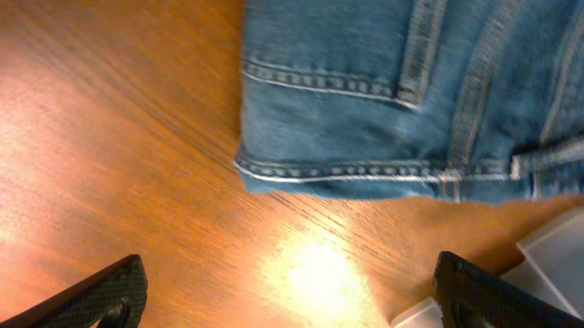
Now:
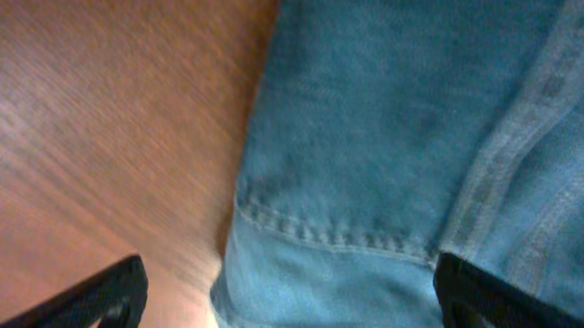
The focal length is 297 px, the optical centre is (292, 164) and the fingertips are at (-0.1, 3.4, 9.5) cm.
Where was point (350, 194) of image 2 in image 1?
[322, 42]
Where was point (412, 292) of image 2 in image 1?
[386, 130]
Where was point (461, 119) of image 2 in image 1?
out of view
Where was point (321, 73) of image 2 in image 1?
out of view
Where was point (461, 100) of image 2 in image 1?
out of view
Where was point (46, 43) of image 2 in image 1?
out of view
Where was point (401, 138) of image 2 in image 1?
out of view
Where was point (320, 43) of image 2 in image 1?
out of view
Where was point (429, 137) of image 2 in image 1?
out of view
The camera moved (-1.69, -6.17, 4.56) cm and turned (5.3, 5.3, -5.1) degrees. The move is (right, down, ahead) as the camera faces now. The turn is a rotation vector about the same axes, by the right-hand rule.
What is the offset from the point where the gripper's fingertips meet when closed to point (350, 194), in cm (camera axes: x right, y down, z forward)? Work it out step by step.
Match in image 1: (322, 42)
Lens distortion: small
With the camera's turn undone = (322, 42) rotated by (-5.3, -5.3, 5.1) degrees = (303, 75)
Disparity in y = 75 - 194 = -119 px
Pixels from centre = 75 - 164 = -89 px
Depth = (focal length * move down - pixels from centre * move ahead) / disparity = (297 * (-6.17) - (-89) * 4.56) / (-119) = (-1832.49 - (-405.84)) / (-119) = -1426.65 / (-119) = 12.0 cm
Right of the camera = (x - centre x) * depth / focal length = (350 - 292) * 12.0 / 297 = 2.3 cm
Down from the camera = (y - centre y) * depth / focal length = (194 - 164) * 12.0 / 297 = 1.2 cm
Offset = (right, down, depth) - fingertips = (2.3, 1.2, 12.0) - (-0.1, 3.4, 9.5) = (2.4, -2.2, 2.5) cm
If I closed now, would that point be between the fingertips? no
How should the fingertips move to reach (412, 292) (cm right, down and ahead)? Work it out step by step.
Match in image 1: (386, 130)
Lens distortion: small
With the camera's turn undone = (386, 130) rotated by (-5.3, -5.3, 5.1) degrees = (358, 165)
Disparity in y = 165 - 292 = -127 px
Pixels from centre = 165 - 164 = 1 px
Depth = (focal length * move down - pixels from centre * move ahead) / disparity = (297 * (-6.17) - 1 * 4.56) / (-127) = (-1832.49 - 4.56) / (-127) = -1837.05 / (-127) = 14.5 cm
Right of the camera = (x - centre x) * depth / focal length = (412 - 292) * 14.5 / 297 = 5.9 cm
Down from the camera = (y - centre y) * depth / focal length = (292 - 164) * 14.5 / 297 = 6.2 cm
Offset = (right, down, depth) - fingertips = (5.9, 6.2, 14.5) - (-0.1, 3.4, 9.5) = (6.0, 2.8, 5.0) cm
If I closed now, would that point be between the fingertips? no
